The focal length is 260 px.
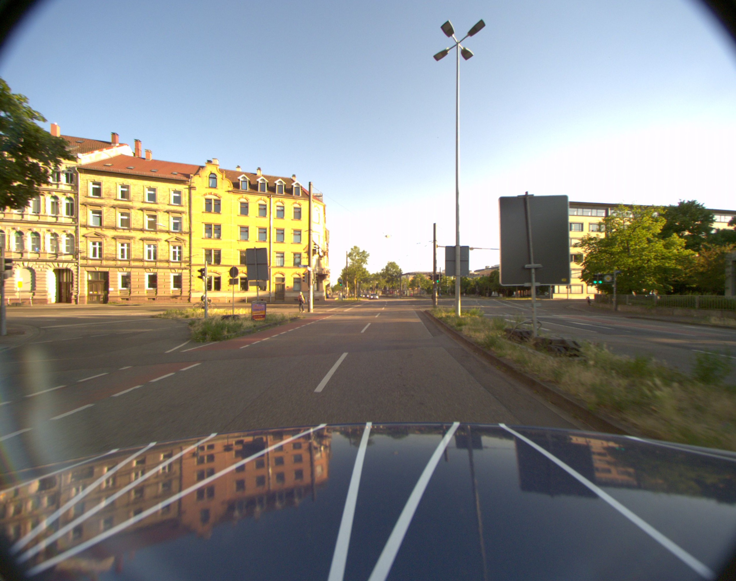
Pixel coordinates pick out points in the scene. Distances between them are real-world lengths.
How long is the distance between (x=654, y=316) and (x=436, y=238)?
54.4 ft

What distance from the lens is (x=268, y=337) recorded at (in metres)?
10.3

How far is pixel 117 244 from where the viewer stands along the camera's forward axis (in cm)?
3102

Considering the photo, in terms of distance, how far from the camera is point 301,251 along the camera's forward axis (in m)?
37.6

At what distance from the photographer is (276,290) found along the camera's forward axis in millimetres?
36778

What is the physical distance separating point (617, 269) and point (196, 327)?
3499 cm

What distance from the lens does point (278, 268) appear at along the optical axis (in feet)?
120

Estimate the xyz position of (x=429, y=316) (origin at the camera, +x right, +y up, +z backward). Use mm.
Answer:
(3707, -1408, -16018)

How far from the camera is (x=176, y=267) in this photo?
32.7 m

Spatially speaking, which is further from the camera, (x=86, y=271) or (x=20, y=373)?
(x=86, y=271)

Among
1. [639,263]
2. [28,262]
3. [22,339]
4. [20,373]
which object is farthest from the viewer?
[28,262]

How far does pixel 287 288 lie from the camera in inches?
1460

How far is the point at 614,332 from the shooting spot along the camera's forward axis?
36.2 feet

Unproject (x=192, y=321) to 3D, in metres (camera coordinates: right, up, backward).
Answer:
(-10.53, -1.68, -15.42)

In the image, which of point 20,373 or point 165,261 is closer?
point 20,373

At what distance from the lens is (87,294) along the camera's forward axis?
30226 millimetres

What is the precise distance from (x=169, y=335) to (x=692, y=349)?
18299mm

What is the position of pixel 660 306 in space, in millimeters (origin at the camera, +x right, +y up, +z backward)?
(20538, -911, -18204)

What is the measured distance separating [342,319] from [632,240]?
86.7ft

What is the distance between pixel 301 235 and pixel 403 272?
154ft

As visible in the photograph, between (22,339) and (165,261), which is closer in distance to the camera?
(22,339)

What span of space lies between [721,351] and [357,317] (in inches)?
561

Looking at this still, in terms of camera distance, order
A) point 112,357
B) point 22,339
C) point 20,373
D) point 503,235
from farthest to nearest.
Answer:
point 22,339 > point 112,357 > point 20,373 > point 503,235
